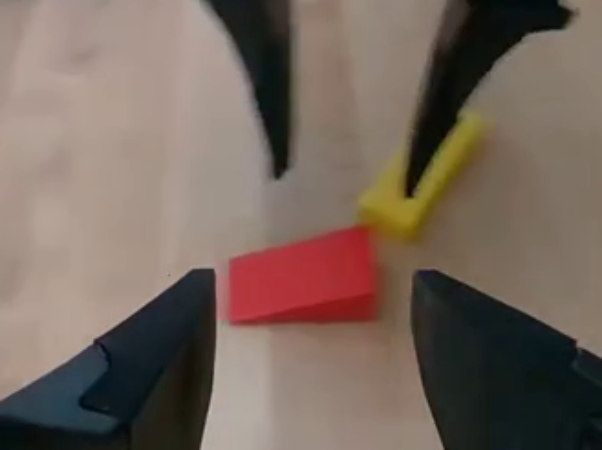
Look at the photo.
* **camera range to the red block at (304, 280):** 9.0in
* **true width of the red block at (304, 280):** 1.2in
